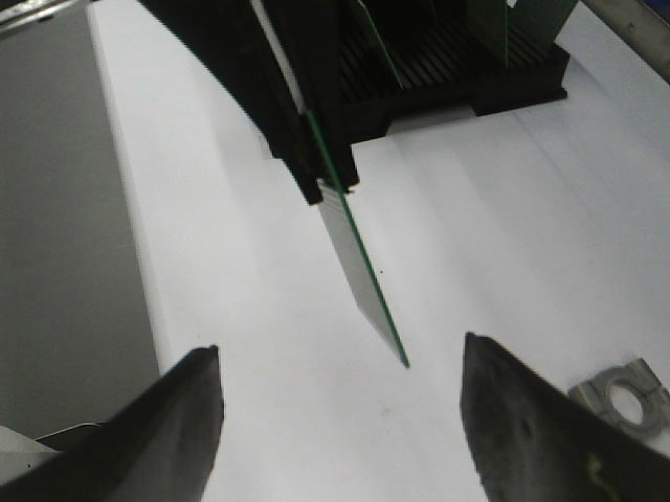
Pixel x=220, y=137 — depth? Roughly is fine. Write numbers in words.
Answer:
forty centimetres
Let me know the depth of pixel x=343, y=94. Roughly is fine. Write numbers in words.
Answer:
thirty-nine centimetres
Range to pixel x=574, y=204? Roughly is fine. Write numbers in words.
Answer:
thirty-nine centimetres
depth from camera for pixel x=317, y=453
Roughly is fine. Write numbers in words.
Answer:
twenty-seven centimetres
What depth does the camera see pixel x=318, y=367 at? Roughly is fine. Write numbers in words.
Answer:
thirty centimetres
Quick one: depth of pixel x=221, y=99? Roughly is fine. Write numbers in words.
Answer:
forty-two centimetres
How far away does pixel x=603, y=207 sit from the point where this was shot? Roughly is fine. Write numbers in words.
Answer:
thirty-nine centimetres
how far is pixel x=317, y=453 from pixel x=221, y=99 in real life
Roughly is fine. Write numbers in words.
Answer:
twenty-eight centimetres
